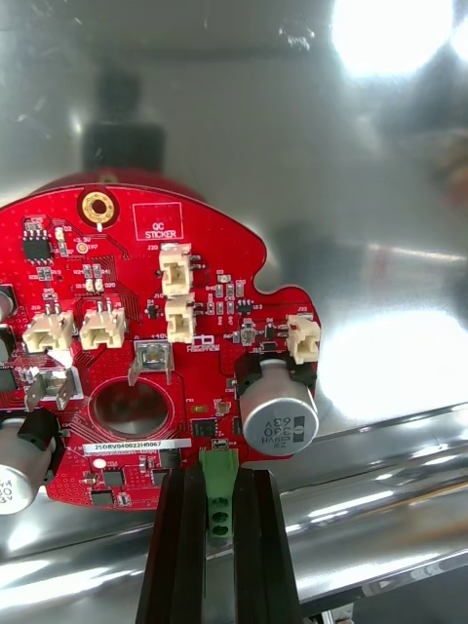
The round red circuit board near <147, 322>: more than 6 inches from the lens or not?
no

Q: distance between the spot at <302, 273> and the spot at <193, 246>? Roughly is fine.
2 inches

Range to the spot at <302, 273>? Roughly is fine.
5 inches

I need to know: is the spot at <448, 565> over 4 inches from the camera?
yes

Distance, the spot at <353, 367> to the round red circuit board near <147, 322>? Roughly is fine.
3 inches

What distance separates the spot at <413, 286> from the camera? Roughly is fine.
5 inches

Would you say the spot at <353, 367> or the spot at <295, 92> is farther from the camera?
the spot at <353, 367>

